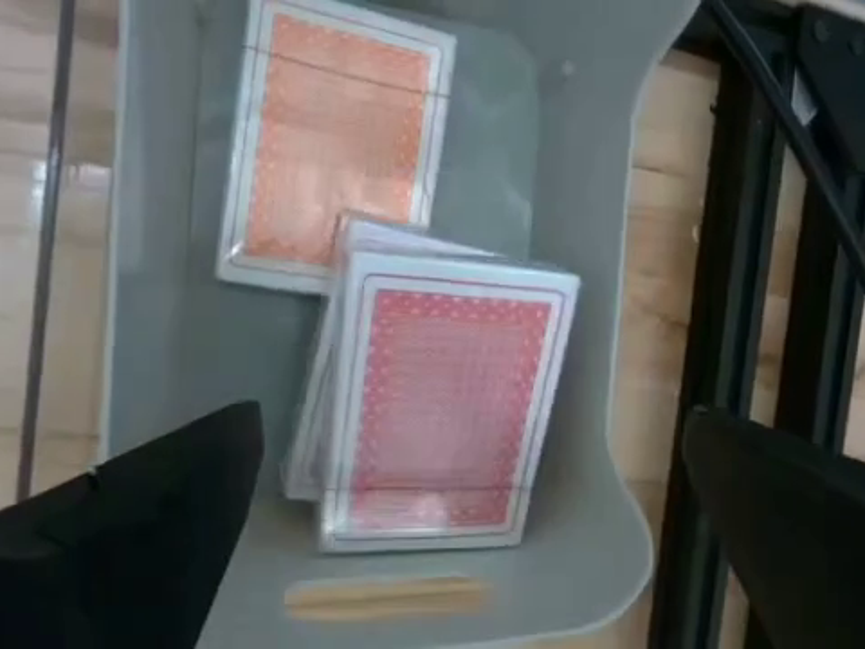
1. Is the card seen at column 346, row 69 less than 63 mm from the gripper's fingertips?
nope
